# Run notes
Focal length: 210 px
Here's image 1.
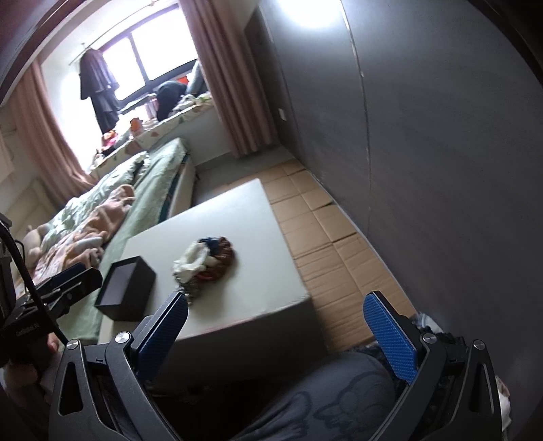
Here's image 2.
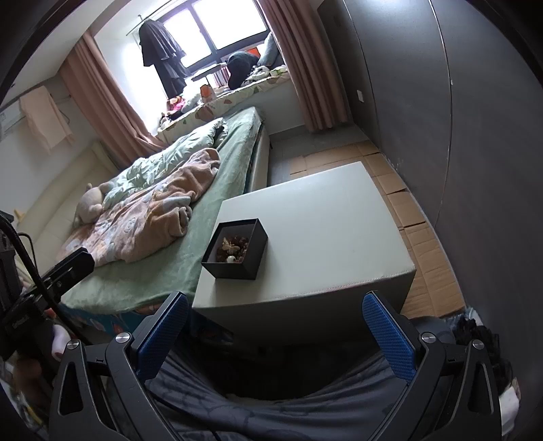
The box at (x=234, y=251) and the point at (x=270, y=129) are 177.5 cm apart.
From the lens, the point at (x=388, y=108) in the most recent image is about 84.5 cm away.
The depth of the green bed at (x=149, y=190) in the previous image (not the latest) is 82.2 cm.
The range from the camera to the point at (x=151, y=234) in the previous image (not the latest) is 50.5 cm.
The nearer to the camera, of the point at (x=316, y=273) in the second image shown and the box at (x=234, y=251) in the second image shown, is the point at (x=316, y=273) in the second image shown.
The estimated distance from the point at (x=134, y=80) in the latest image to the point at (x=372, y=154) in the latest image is 268.3 cm.
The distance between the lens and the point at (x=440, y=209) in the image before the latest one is 36.3 cm.
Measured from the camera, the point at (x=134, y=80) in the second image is 154.7 cm away.
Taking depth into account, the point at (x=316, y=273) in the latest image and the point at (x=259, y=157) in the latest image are 107.5 cm apart.
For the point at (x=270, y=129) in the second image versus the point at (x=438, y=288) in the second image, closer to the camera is the point at (x=438, y=288) in the second image.
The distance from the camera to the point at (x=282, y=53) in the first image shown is 78.8 cm.
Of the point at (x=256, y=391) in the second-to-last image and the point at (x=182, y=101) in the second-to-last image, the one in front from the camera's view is the point at (x=256, y=391) in the second-to-last image.
